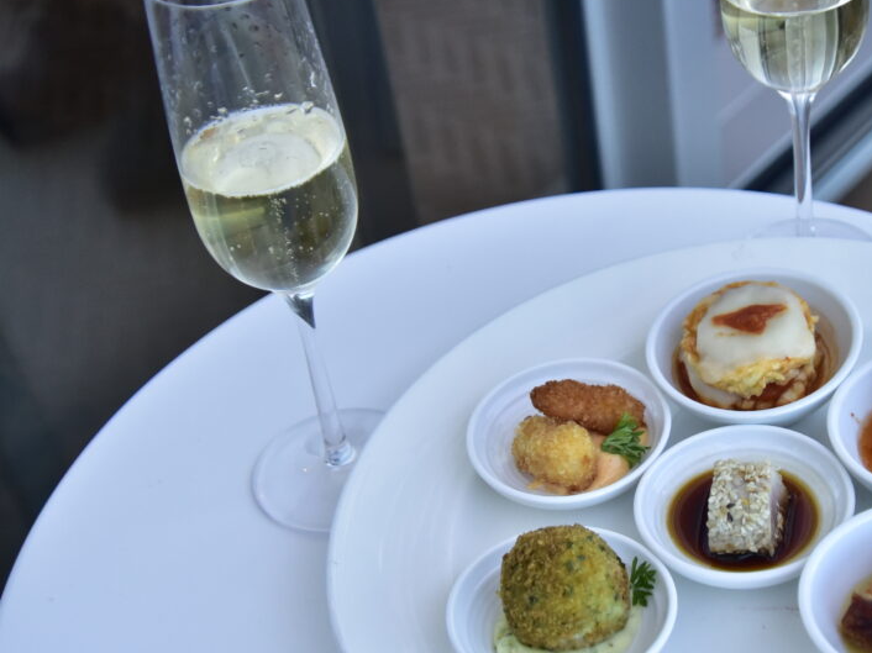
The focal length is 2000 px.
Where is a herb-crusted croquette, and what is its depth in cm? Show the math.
Location: (563, 589)
Edges: (502, 563), (628, 614)
Size in pixels = √((628 - 502)² + (614 - 563)²) = 136 px
Actual size ≈ 4.3 cm
Distance from the camera = focal length · actual size / size in pixels = 2000 · 4.3 / 136 = 63.2 cm
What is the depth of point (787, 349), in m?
0.728
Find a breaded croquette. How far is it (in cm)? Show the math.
Location: (587, 404)
Edges: (531, 395), (644, 412)
Size in pixels = √((644 - 531)² + (412 - 395)²) = 114 px
Actual size ≈ 4.1 cm
Distance from the camera = focal length · actual size / size in pixels = 2000 · 4.1 / 114 = 71.9 cm
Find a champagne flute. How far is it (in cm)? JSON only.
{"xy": [262, 174], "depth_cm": 66.9}
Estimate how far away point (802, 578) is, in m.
0.643
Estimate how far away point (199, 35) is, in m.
0.645
